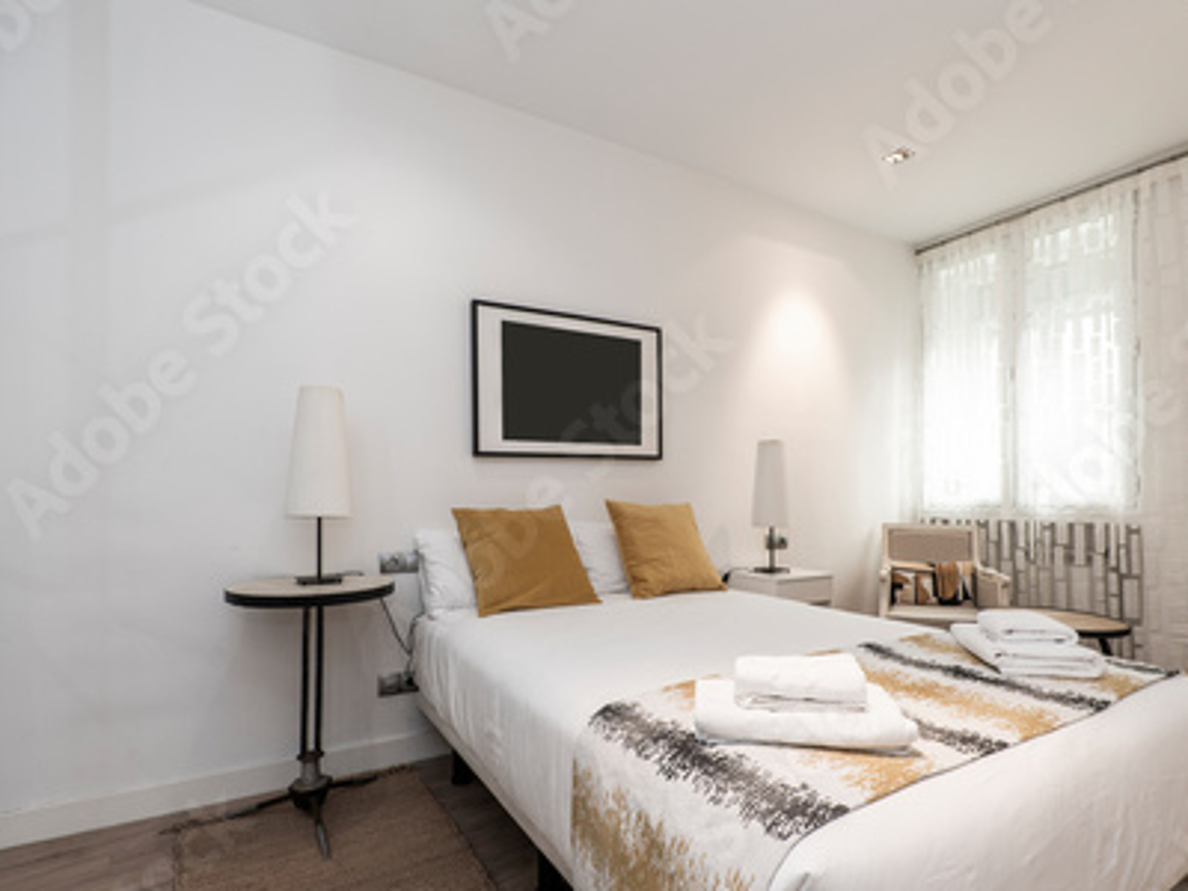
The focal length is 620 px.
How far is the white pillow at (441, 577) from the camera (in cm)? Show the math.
Opposite edges: (438, 528), (450, 613)
Physical size: about 35.4 cm
Size in the image = sqrt((450 - 438)^2 + (613 - 528)^2) = 86 px
Distance from the camera = focal length * physical size / size in the image = 620 * 35.4 / 86 = 255.2 cm
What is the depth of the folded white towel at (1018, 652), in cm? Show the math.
Opposite edges: (951, 636), (1105, 666)
Physical size: about 40.4 cm
Size in the image = sqrt((1105 - 951)^2 + (666 - 636)^2) = 157 px
Distance from the camera = focal length * physical size / size in the image = 620 * 40.4 / 157 = 159.5 cm
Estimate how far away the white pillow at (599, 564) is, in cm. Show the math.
Opposite edges: (580, 520), (605, 598)
Physical size: about 39.1 cm
Size in the image = sqrt((605 - 580)^2 + (598 - 520)^2) = 82 px
Distance from the camera = focal length * physical size / size in the image = 620 * 39.1 / 82 = 295.6 cm
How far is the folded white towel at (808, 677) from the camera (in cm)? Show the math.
Opposite edges: (733, 680), (867, 680)
Physical size: about 26.9 cm
Size in the image = 867 - 733 = 134 px
Distance from the camera = focal length * physical size / size in the image = 620 * 26.9 / 134 = 124.5 cm
